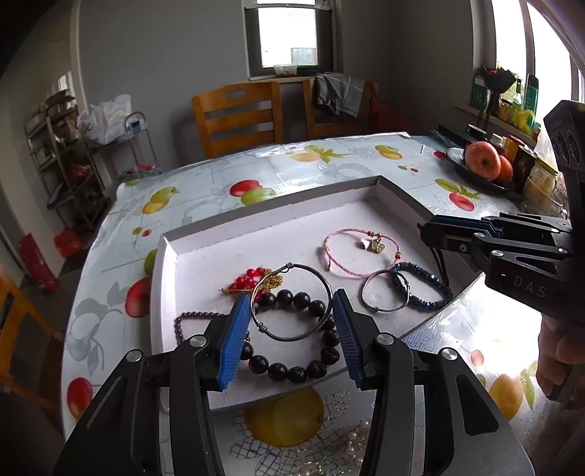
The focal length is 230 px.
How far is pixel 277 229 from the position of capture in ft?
0.884

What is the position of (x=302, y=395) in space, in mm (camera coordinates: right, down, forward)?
(7, 112, 137)

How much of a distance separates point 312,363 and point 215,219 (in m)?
0.178

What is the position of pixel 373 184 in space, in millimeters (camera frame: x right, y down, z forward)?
(112, -80, 292)

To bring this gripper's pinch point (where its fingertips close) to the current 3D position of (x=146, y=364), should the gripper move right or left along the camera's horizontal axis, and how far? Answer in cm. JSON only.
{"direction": "left", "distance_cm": 5.5}

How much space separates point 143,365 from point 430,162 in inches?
22.21

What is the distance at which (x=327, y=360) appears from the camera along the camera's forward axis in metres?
0.148

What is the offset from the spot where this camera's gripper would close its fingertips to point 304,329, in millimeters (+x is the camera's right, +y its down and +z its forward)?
(10, 37, 46)

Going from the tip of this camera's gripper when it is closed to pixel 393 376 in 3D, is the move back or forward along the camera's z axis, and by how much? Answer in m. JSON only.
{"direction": "back", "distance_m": 0.074}

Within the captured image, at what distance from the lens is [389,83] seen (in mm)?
1080

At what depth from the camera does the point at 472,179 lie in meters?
0.373

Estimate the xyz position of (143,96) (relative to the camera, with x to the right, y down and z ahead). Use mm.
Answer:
(-756, -737, 769)

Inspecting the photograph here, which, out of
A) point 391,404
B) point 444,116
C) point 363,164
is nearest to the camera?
point 391,404

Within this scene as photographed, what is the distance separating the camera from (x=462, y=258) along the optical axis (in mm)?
188

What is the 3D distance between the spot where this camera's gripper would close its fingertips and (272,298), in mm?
60

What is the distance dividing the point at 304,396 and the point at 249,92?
112.0 cm

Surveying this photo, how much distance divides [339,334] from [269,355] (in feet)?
0.277

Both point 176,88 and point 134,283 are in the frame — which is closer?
point 134,283

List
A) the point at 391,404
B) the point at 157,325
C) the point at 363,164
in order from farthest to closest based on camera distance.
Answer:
1. the point at 363,164
2. the point at 157,325
3. the point at 391,404

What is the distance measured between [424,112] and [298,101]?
2.308 feet

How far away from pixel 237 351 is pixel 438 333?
0.174 meters

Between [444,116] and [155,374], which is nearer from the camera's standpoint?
[155,374]

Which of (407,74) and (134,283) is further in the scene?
(407,74)

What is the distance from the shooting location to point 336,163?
0.409 meters

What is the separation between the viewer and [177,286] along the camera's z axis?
213 millimetres

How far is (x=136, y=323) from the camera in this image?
0.590 ft

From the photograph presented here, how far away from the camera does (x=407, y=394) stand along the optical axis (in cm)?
4.8
